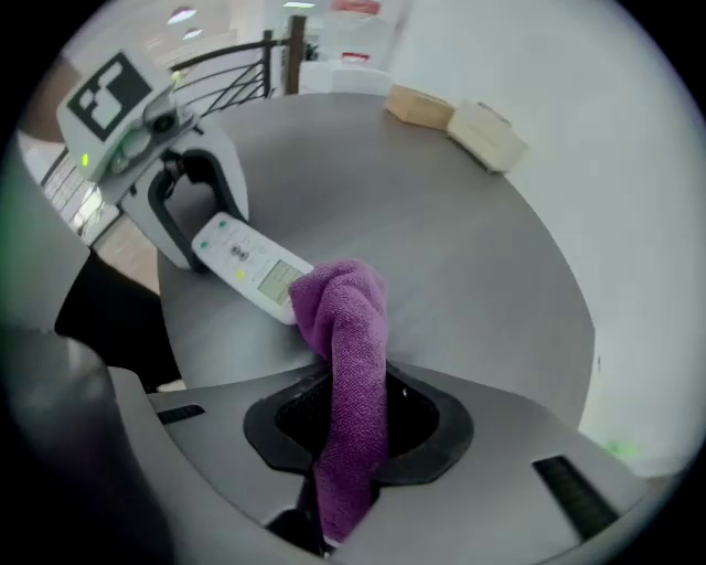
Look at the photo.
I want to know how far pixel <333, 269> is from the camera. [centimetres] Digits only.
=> 11
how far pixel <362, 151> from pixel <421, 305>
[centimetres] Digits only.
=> 27
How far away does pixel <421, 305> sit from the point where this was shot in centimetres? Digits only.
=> 16
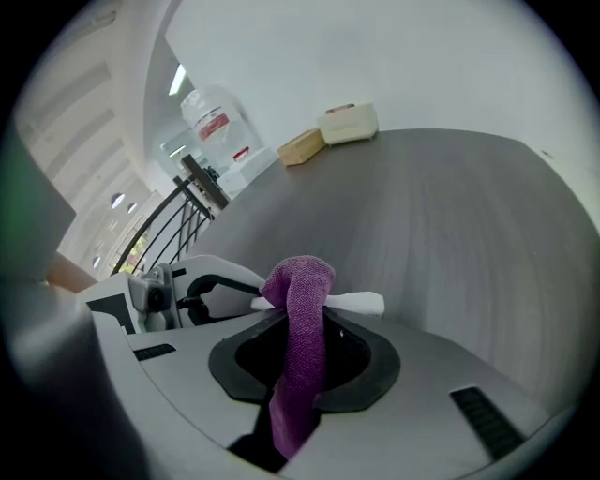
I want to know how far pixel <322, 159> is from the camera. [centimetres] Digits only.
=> 47
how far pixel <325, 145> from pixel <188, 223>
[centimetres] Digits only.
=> 266
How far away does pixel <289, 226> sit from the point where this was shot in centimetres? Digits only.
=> 29
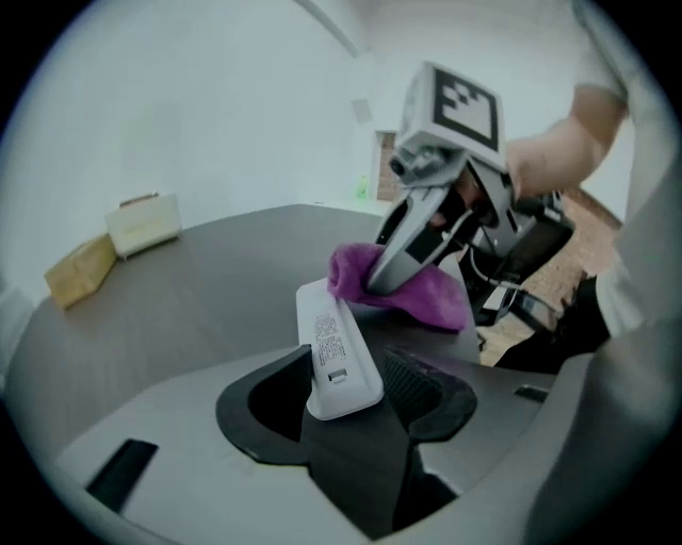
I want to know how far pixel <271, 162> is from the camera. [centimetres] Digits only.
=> 67
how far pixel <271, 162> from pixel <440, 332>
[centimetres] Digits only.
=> 92
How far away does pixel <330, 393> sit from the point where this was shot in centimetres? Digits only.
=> 8
